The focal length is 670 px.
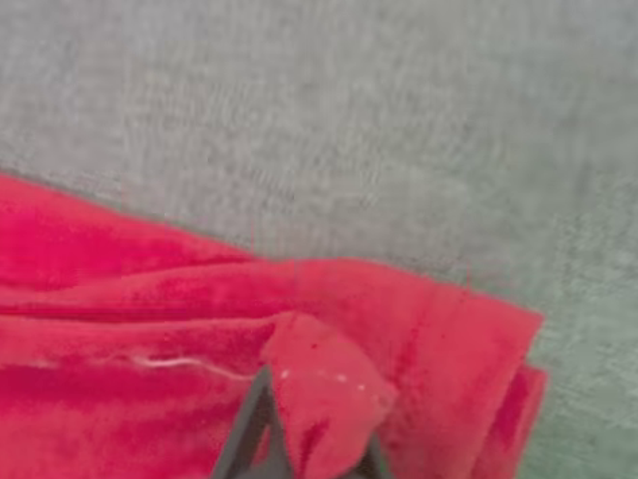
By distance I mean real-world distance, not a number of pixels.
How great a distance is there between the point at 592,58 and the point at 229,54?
7.7cm

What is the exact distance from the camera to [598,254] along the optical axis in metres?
0.131

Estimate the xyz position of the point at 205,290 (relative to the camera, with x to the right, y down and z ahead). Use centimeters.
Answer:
(-2.1, 0.9, 12.0)

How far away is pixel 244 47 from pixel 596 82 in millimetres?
75

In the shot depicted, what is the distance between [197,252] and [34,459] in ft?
0.157

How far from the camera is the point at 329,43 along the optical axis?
145mm

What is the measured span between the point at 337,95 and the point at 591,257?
0.060 metres

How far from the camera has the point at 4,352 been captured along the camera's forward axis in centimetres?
12.0

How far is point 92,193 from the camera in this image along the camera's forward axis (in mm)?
136

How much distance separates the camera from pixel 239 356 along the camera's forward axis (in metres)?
0.115

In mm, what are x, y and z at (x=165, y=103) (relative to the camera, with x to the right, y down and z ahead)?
(-33, -29, 142)

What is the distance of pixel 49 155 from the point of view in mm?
139

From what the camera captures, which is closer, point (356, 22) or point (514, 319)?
point (514, 319)

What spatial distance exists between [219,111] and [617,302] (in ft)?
0.289

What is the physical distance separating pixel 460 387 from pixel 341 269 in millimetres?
29

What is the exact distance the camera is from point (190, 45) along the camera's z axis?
14.6cm

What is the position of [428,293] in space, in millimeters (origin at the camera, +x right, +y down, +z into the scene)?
(19, 9, 116)

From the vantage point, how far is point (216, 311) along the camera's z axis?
119 mm

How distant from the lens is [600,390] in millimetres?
124

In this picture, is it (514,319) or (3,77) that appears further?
(3,77)
